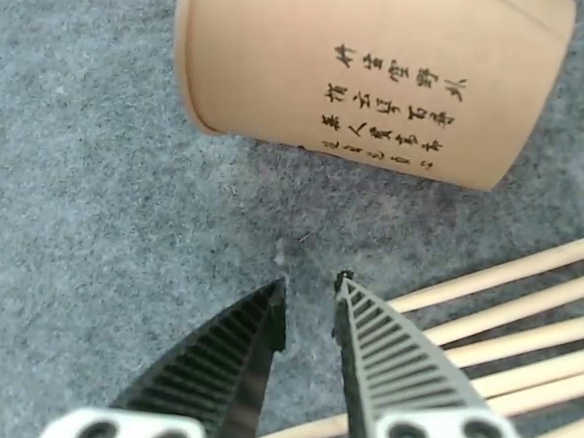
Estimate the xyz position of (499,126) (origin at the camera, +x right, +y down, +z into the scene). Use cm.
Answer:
(4.8, -2.1, 10.3)

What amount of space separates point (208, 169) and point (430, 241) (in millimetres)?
88

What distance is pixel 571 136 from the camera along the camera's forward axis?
0.14 meters

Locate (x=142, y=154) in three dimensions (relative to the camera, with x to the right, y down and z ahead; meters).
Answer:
(-0.062, -0.027, 0.186)

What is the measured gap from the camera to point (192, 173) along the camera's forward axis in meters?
0.18

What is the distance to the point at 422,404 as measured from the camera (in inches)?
3.06

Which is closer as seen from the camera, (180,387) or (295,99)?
(180,387)

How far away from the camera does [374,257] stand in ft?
0.50

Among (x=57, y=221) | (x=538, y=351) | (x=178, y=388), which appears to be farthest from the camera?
(x=57, y=221)

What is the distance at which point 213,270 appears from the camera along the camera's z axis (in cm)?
16.8

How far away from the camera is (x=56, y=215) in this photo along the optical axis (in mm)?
193

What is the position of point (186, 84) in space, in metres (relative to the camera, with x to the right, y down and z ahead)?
(-0.028, -0.035, 0.118)

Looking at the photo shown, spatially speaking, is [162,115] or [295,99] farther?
[162,115]

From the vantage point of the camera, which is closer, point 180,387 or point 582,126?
point 180,387

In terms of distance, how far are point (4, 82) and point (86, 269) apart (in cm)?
10.6

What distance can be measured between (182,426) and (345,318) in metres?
0.05

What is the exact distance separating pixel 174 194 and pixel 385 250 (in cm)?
8.6

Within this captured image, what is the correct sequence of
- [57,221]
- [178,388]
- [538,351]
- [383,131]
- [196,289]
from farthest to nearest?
[57,221]
[196,289]
[538,351]
[383,131]
[178,388]

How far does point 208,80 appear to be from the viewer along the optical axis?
0.12 m

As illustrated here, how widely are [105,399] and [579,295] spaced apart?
0.17 m

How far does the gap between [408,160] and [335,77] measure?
0.098 feet

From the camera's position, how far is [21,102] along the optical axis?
0.21m

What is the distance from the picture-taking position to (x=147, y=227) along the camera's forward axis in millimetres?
179
